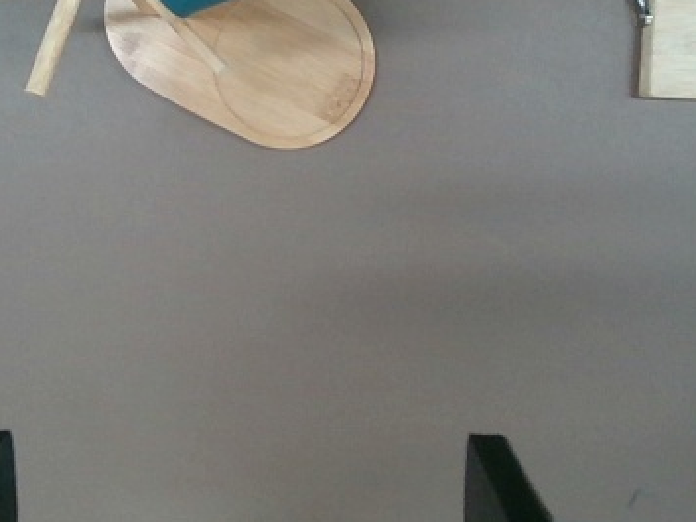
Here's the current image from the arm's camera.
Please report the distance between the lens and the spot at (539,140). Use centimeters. About 64.0 cm.
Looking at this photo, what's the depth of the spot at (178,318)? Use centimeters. About 62.6 cm.
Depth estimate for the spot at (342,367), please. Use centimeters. About 65.2 cm.
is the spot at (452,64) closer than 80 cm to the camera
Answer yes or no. Yes.
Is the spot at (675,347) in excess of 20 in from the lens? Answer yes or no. Yes.
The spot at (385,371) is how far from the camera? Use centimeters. About 65.8 cm.
